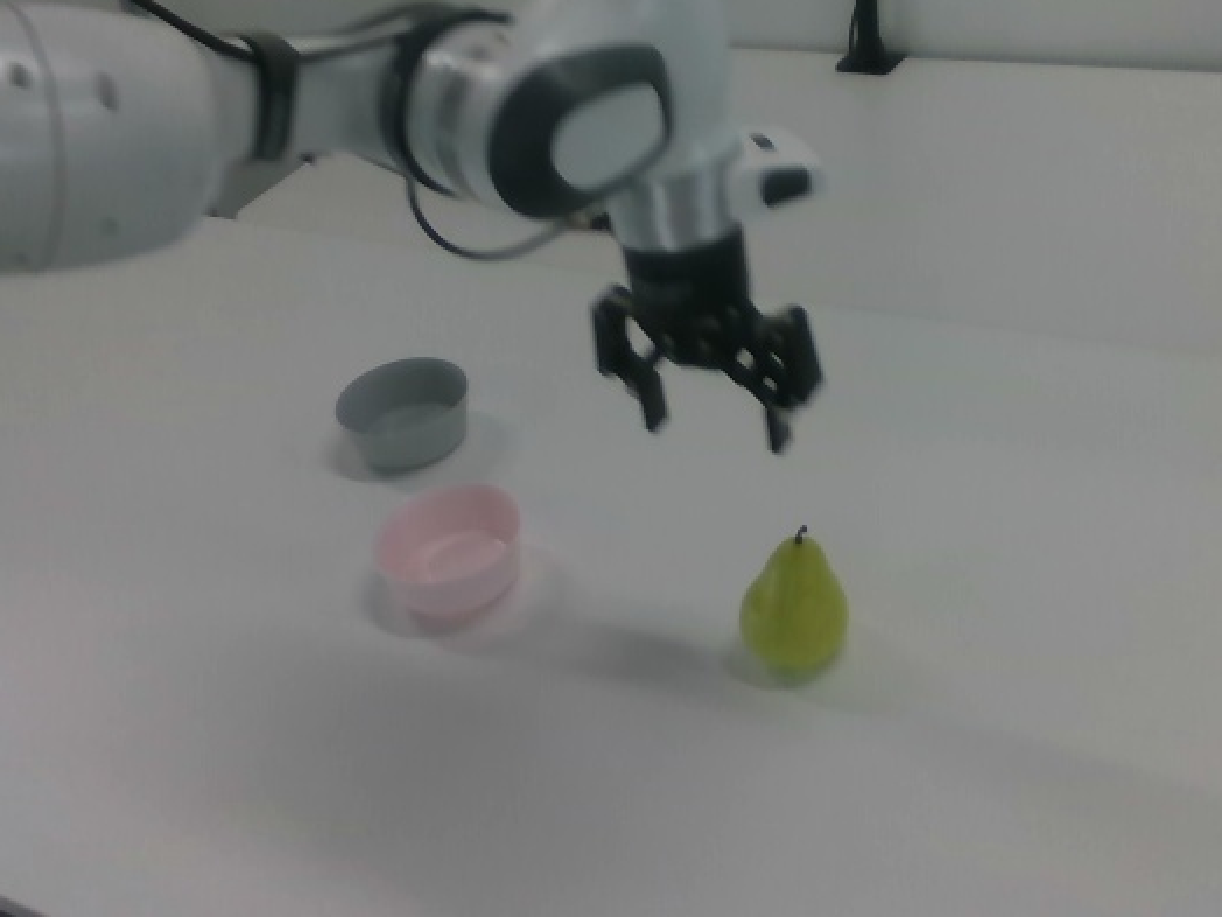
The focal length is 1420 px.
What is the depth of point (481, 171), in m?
0.706
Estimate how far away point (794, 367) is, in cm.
85.6
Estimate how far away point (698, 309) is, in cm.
83.9
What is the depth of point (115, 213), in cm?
55.7
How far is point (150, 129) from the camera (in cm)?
55.6
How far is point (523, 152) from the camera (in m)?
0.698
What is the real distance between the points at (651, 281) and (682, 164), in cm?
8.3
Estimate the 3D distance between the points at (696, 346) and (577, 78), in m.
0.227
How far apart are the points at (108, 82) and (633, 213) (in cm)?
32.3
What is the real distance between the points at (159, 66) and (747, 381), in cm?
42.0
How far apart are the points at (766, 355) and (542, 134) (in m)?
0.256
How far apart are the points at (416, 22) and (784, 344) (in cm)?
28.2
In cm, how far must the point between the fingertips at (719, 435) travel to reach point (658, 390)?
5.1
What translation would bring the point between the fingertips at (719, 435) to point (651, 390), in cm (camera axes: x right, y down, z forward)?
-4.5, -2.9, 0.0
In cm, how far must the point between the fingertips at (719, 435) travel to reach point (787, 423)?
6.2
